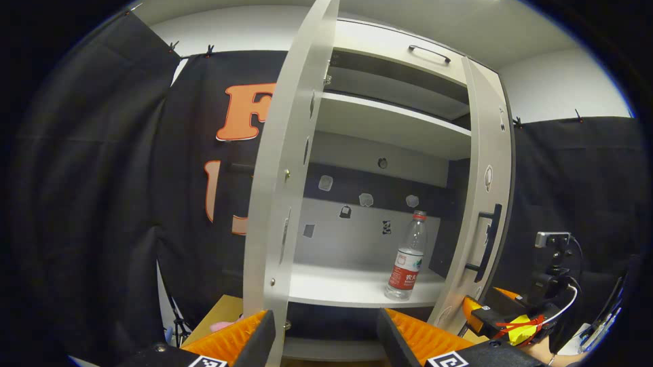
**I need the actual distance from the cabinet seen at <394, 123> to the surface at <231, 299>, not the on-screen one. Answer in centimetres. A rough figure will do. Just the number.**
96

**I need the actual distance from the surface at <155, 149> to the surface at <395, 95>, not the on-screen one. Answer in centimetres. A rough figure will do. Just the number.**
94

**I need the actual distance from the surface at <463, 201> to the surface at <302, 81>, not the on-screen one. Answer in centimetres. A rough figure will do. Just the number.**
63

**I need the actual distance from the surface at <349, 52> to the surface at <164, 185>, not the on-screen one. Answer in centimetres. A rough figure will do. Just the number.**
84

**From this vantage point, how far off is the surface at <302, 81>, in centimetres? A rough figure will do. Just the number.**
14

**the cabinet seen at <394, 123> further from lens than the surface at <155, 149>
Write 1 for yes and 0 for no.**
0

